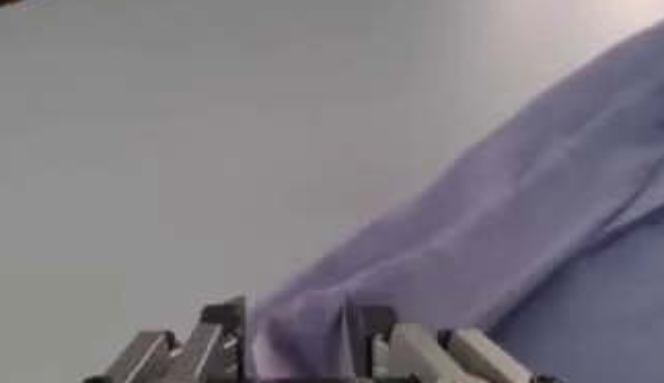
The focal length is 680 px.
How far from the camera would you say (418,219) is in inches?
13.84

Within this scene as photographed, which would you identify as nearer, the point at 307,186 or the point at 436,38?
the point at 307,186

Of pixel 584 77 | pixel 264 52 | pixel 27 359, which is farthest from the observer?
pixel 264 52

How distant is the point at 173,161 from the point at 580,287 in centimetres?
23.2

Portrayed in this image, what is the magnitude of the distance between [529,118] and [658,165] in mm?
71

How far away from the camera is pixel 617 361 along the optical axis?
0.999 feet

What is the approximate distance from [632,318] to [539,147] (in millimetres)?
111

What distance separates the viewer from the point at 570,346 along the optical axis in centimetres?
30.8

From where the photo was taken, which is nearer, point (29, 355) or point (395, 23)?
point (29, 355)

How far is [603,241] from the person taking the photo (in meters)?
0.348

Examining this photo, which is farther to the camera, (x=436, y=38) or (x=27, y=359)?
(x=436, y=38)

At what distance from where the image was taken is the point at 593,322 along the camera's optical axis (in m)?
0.315

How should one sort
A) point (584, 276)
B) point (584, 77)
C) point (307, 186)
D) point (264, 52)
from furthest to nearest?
point (264, 52)
point (584, 77)
point (307, 186)
point (584, 276)

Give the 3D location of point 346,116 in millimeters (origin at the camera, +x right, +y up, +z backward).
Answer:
(8, 49, -442)

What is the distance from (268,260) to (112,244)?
85 mm

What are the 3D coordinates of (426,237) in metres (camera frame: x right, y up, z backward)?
(0.045, -0.022, -0.341)

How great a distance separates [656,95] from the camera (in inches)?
16.25

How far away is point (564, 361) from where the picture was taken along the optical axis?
30.4 cm

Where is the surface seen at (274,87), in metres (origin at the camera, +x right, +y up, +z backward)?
(-0.041, 0.072, -0.466)

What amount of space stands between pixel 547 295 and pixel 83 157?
0.897 feet

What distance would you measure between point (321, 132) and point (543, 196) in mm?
140

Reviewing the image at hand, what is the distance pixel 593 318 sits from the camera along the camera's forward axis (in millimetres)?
317

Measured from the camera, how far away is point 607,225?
13.79 inches
